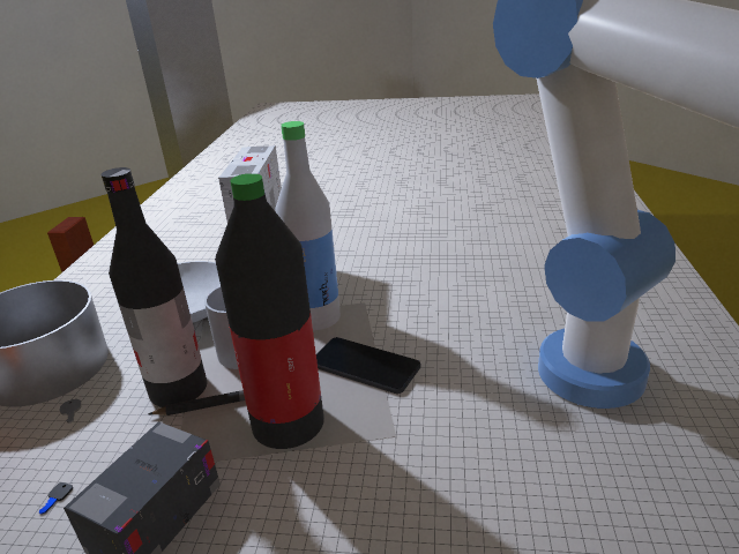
Depth ordering question: the phone located at <367, 365> in front of point <192, 443> relative to the camera?
No.
Work out how far the bottle located at <310, 226> is from the camera's viewpoint. Use cm.
78.2
The marker located at <200, 403> is how far from the camera (cm)?
72.1
I'd like to know which is nearer the camera: point <122, 339> or point <269, 484>.
point <269, 484>
From where this photo was taken, how far away is the key located at <57, 495> (cm)?
61.9
From where the camera is, is point <4, 441> the more distant one compared to point <289, 267>?
Yes.
Tell me the distance from the viewpoint to point <113, 442>. Use cm.
68.7
